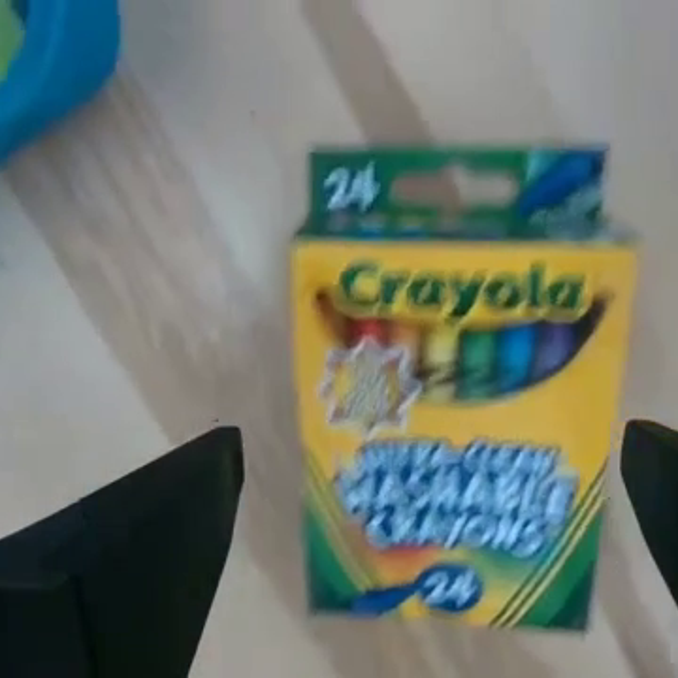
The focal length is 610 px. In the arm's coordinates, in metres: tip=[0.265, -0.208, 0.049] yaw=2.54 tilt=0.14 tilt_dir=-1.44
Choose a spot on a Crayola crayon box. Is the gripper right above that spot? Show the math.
Crayola crayon box: at (454, 385)
Spot straight below the gripper: (432, 418)
Gap right in the picture: about 0.004 m
Gap up in the picture: about 0.008 m
Picture right, in the arm's axes = (cos(yaw), sin(yaw)) = (cos(2.54), sin(2.54)) = (-0.824, 0.566)
Picture up, in the arm's axes = (-sin(yaw), cos(yaw)) = (-0.566, -0.824)
Move = gap right * picture right + gap up * picture up = 0.004 * (-0.824, 0.566) + 0.008 * (-0.566, -0.824) = (-0.008, -0.004) m
Goal = tip + move = (0.265, -0.208) + (-0.008, -0.004) = (0.257, -0.212) m
Distance to move = sqrt((-0.008)^2 + (-0.004)^2) = 0.009 m
Lined up (within 0.02 m)? 0.009 < 0.02, so yes
